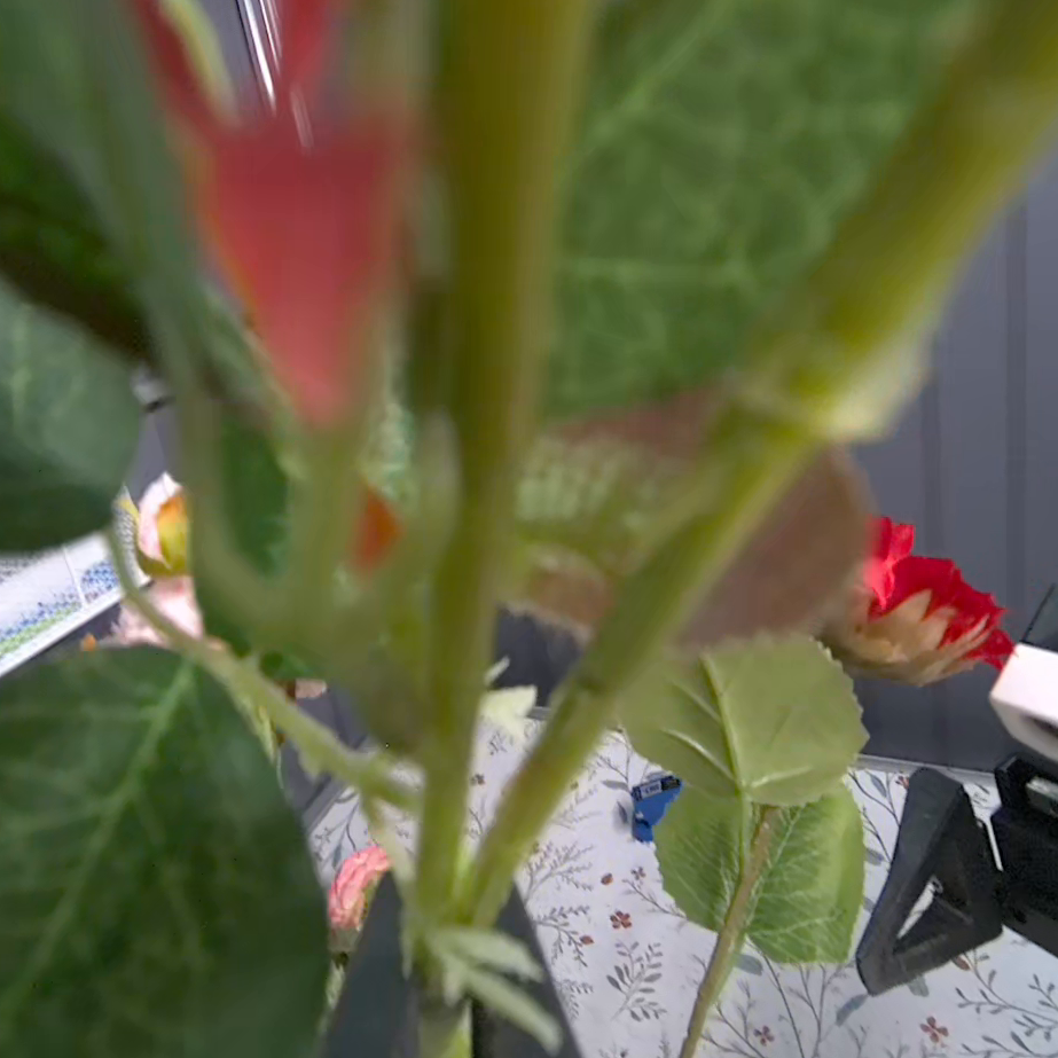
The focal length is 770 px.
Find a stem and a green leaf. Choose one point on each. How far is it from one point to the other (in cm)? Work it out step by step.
Stem: pixel (766, 823), depth ≈ 24.9 cm
Green leaf: pixel (743, 718), depth ≈ 23.3 cm
Difference across the image ≈ 3.9 cm
Depth difference = 24.9 − 23.3 = 1.6 cm
Total distance = √(difference across the image² + depth difference²) = √(3.9² + 1.6²) = 4.2 cm
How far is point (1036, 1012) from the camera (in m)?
0.48
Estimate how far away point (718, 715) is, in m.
0.24
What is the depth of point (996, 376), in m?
0.60
